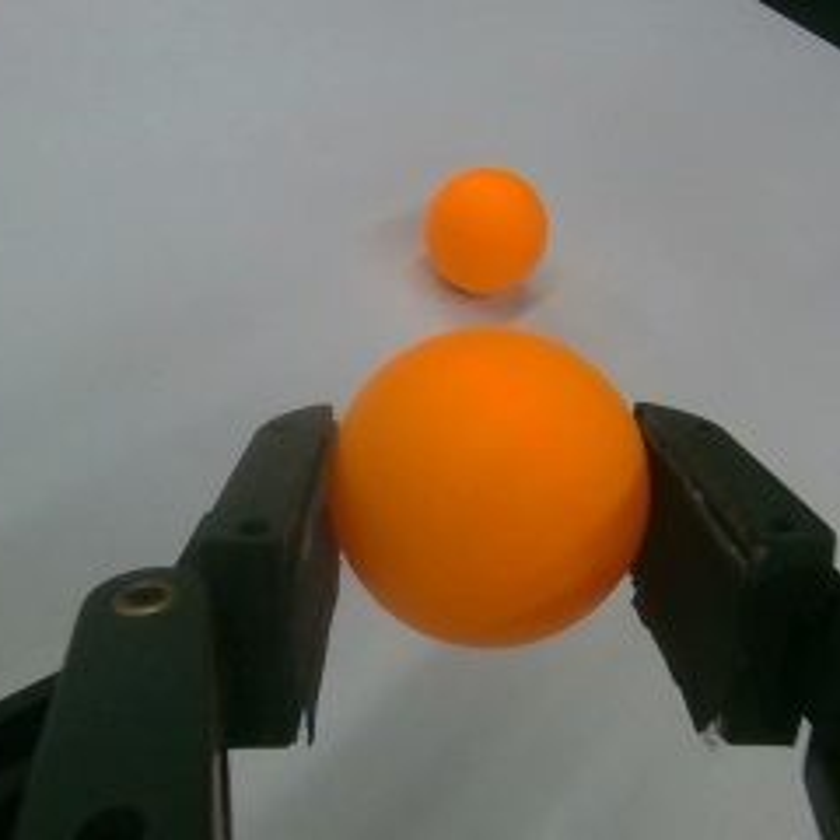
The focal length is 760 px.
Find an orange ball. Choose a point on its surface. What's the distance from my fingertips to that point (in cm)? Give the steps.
Where the fingertips would meet: at (475, 470), depth: about 11.4 cm
Orange ball: at (484, 218), depth: about 23.3 cm
Forward = object depth - fingertip depth = 23.3 - 11.4 = 11.9 cm
Right of the fingertips: about 1.3 cm
Down from the fingertips: about -6.9 cm
Straight-line distance = sqrt(forward^2 + right^2 + down^2) = sqrt(11.9^2 + 1.3^2 + (-6.9)^2) = 13.8 cm
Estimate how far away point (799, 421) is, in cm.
25.6
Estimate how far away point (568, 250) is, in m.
0.286
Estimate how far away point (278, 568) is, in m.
0.071
